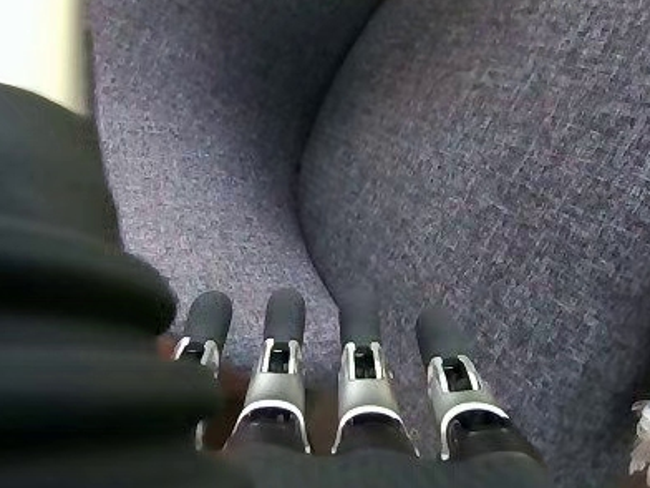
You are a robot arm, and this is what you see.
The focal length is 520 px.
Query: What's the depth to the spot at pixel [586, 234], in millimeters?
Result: about 395 millimeters
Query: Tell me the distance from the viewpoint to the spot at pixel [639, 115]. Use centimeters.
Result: about 39.1 centimeters
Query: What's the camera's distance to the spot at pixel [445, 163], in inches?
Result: about 20.8 inches
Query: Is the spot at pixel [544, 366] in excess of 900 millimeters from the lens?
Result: no
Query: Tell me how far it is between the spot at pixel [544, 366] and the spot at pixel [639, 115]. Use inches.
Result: about 7.7 inches
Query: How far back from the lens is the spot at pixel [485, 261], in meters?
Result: about 0.455 meters
